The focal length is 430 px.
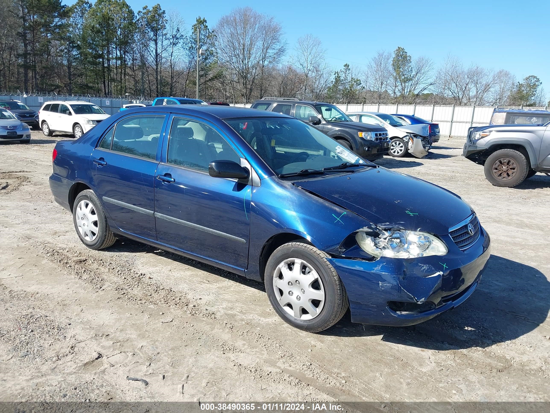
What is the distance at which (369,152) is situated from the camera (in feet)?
40.8

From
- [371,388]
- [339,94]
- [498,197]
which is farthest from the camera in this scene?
[339,94]

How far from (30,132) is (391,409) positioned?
20385 millimetres

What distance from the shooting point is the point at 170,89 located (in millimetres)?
63438

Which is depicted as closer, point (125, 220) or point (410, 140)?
point (125, 220)

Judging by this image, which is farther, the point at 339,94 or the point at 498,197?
the point at 339,94

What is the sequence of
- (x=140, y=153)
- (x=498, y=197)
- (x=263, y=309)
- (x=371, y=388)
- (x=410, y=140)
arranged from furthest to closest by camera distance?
(x=410, y=140) → (x=498, y=197) → (x=140, y=153) → (x=263, y=309) → (x=371, y=388)

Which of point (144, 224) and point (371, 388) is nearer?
point (371, 388)

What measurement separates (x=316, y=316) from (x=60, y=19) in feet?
181

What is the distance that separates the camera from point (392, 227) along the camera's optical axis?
3.07 meters

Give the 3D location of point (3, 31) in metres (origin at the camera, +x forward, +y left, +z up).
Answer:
(48.56, 30.84, 19.88)

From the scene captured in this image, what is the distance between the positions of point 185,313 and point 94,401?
3.83ft

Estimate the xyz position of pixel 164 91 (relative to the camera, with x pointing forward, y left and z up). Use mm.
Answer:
(63750, 16480, 17085)

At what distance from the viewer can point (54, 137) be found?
64.8 feet

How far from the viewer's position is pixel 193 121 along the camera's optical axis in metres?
4.15

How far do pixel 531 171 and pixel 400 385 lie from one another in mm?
9291

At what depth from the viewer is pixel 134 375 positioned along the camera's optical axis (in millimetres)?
2785

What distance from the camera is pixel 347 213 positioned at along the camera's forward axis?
315 cm

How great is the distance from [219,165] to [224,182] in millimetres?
238

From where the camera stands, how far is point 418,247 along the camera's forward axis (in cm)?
304

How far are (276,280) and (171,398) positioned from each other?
1.20 metres

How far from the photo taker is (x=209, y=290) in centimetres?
408

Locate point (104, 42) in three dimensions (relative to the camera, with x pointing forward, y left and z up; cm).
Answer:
(5388, 2144, 2068)
